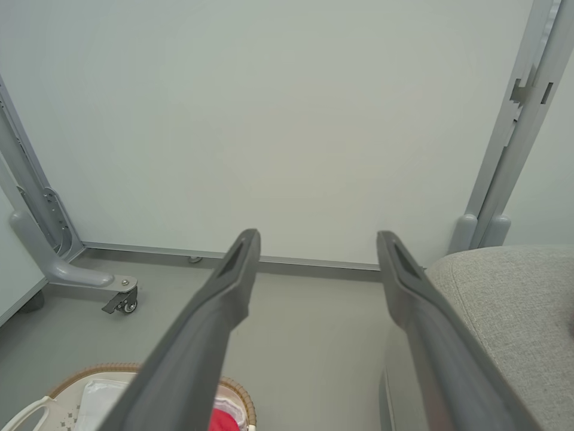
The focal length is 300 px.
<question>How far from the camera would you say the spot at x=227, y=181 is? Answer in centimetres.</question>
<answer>Roughly 62.1 cm from the viewpoint.</answer>
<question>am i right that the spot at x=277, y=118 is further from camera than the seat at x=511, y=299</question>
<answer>yes</answer>
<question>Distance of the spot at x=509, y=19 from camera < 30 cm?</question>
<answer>no</answer>
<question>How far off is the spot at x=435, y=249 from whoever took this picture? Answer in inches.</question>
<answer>I'd say 24.7 in.</answer>
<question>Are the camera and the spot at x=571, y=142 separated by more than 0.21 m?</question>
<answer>yes</answer>
